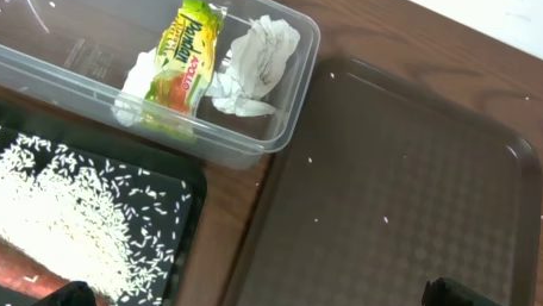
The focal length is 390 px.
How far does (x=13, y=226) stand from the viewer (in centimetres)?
31.6

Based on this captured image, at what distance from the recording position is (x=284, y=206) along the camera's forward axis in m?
0.380

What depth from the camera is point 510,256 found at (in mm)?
423

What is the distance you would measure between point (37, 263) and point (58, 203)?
5.3 cm

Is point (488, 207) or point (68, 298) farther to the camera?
point (488, 207)

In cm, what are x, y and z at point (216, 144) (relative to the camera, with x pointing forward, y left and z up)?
(32.4, 4.7, 0.7)

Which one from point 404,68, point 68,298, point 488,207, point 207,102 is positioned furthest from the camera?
point 404,68

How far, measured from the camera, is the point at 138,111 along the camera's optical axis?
29.3 centimetres

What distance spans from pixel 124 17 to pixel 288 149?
0.721 ft

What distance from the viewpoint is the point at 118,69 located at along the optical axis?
38.3 centimetres

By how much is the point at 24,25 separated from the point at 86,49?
0.065 metres

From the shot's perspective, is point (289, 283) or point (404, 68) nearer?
point (289, 283)

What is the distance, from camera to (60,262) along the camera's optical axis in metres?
0.316

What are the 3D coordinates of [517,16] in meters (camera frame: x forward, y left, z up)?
(0.489, -0.303, 0.169)

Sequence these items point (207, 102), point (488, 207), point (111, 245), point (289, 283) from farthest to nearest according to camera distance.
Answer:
point (488, 207) → point (207, 102) → point (289, 283) → point (111, 245)

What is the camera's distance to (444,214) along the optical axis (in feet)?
1.378

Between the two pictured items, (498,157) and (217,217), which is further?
(498,157)

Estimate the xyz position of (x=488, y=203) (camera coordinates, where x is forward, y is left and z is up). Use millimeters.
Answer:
(438, -243, -56)

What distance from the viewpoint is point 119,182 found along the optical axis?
0.350 meters

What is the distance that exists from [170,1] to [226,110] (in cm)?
11.3

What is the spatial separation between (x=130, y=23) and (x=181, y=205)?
0.200 m

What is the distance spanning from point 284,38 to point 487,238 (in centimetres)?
30.6

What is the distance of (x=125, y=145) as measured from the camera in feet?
1.150
